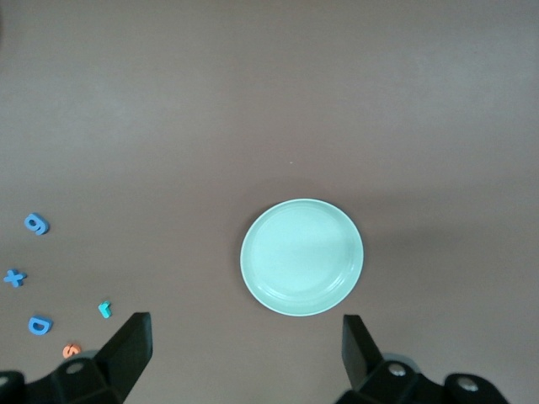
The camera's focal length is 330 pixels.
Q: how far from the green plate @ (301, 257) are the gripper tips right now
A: 15.2 inches.
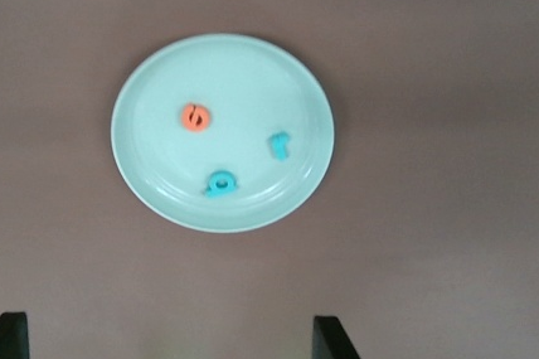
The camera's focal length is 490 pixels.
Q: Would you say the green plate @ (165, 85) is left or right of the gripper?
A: Left.
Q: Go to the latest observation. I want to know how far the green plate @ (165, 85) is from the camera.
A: 17.1 inches.
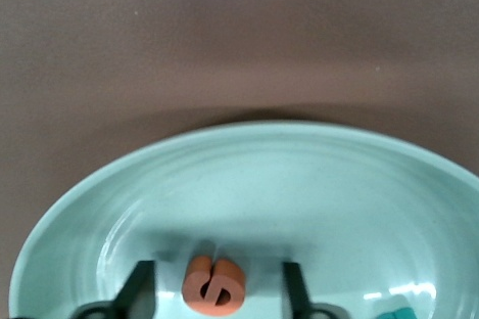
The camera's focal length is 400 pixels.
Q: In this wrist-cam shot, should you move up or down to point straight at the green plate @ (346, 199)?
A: Up.
